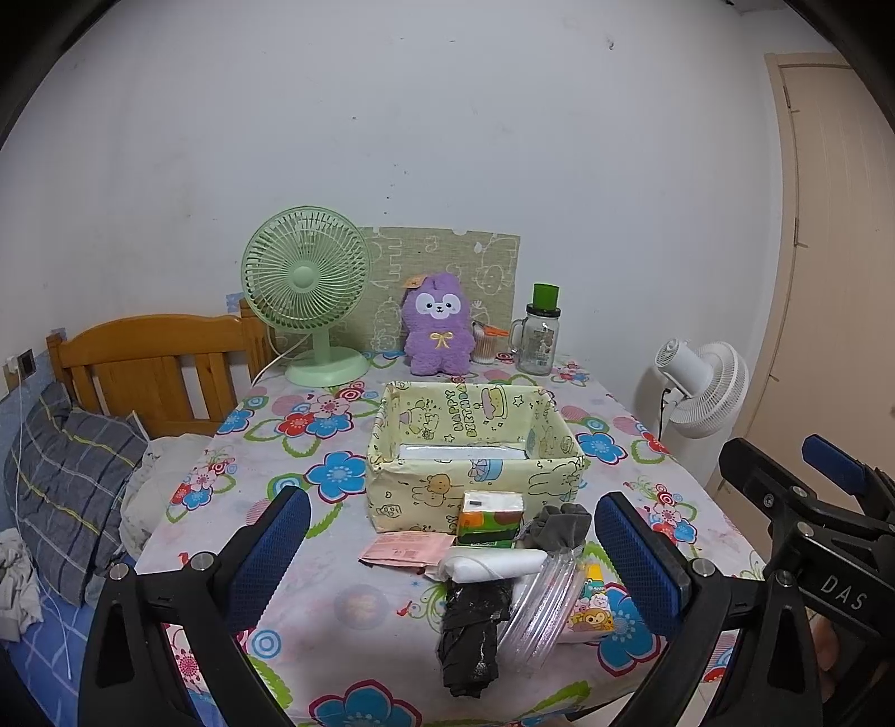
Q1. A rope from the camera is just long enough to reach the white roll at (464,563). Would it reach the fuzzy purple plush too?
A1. no

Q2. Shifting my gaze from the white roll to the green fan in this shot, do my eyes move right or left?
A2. left

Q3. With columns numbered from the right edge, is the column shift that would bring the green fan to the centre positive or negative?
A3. negative

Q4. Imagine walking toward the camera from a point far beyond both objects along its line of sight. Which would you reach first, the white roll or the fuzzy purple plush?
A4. the fuzzy purple plush

